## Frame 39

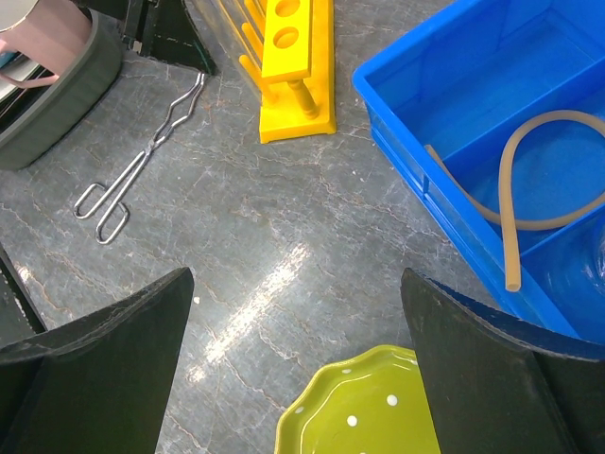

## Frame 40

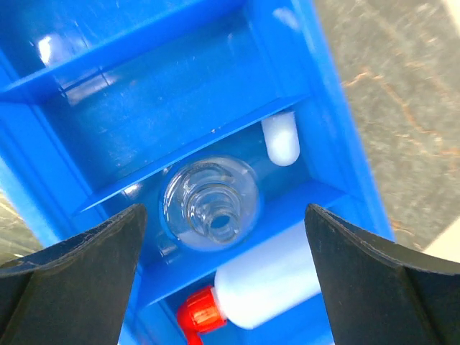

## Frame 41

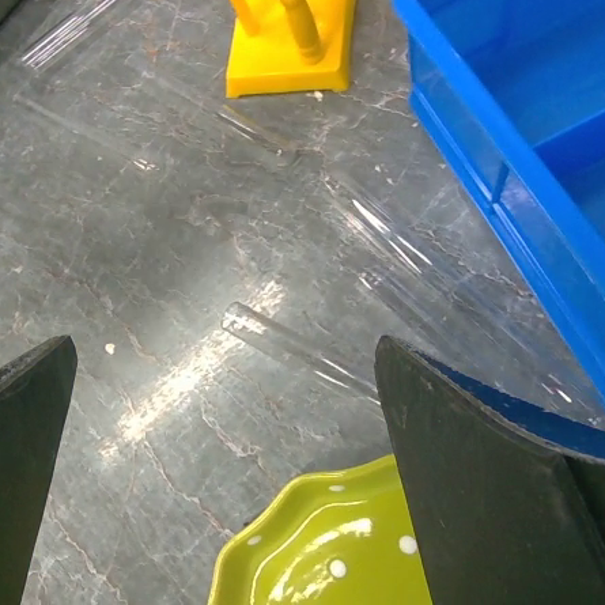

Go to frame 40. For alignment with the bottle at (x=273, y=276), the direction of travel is right.
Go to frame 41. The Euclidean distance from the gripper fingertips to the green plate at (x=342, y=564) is 6.3 inches.
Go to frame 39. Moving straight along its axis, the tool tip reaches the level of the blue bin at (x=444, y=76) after 9.0 inches.
